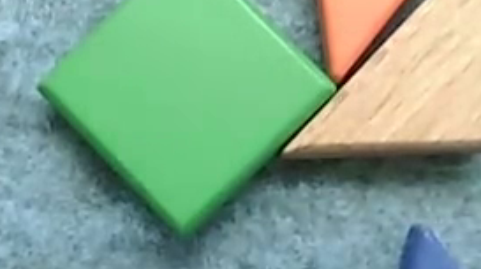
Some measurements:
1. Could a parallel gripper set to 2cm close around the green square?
No
